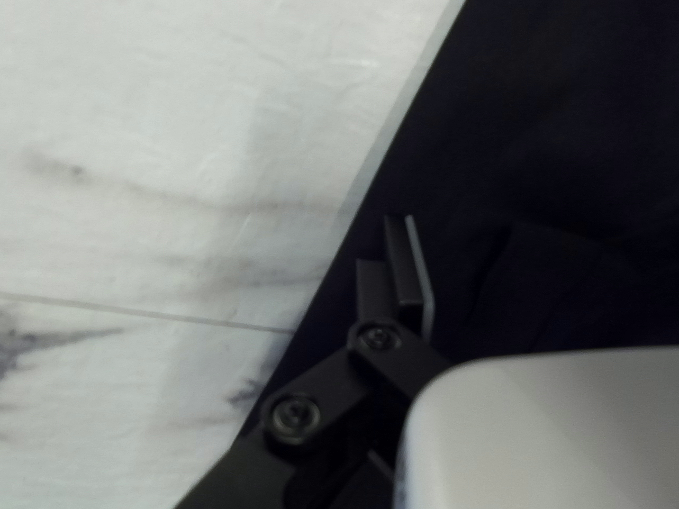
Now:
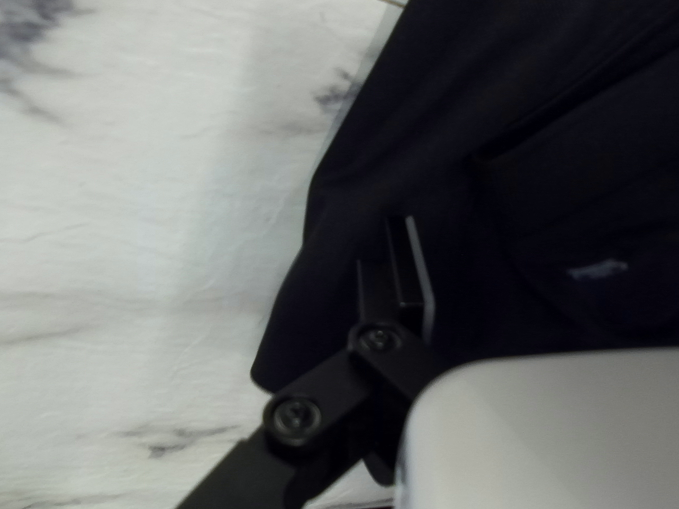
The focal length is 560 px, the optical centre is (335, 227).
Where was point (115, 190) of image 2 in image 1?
[53, 479]
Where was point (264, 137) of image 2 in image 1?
[183, 429]
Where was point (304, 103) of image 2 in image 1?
[217, 403]
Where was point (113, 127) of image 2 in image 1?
[51, 438]
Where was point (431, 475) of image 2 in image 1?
on the gripper
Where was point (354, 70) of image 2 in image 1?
[258, 377]
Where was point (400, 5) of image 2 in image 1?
[292, 331]
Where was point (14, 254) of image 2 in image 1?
out of view
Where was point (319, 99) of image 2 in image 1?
[229, 399]
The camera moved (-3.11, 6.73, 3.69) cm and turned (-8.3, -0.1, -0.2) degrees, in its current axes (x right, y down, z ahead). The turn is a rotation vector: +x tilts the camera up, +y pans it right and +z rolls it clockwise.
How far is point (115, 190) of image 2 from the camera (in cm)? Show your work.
Same point in image 1: (53, 479)
Lens distortion: small
With the camera's turn undone = (53, 479) rotated by (8.3, 0.1, 0.2) degrees = (68, 386)
Disparity in y = 386 - 190 = 196 px
Pixels from centre = 386 - 227 = 159 px
Depth = (focal length · move down - pixels from centre · move ahead) / disparity = (560 · 6.73 - 159 · 3.69) / 196 = (3768.8 - 586.71) / 196 = 3182.09 / 196 = 16.2 cm
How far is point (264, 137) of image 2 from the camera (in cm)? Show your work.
Same point in image 1: (183, 429)
Lens distortion: small
With the camera's turn undone = (183, 429) rotated by (8.3, 0.1, 0.2) degrees = (190, 341)
Disparity in y = 341 - 137 = 204 px
Pixels from centre = 341 - 227 = 114 px
Depth = (focal length · move down - pixels from centre · move ahead) / disparity = (560 · 6.73 - 114 · 3.69) / 204 = (3768.8 - 420.66) / 204 = 3348.14 / 204 = 16.4 cm
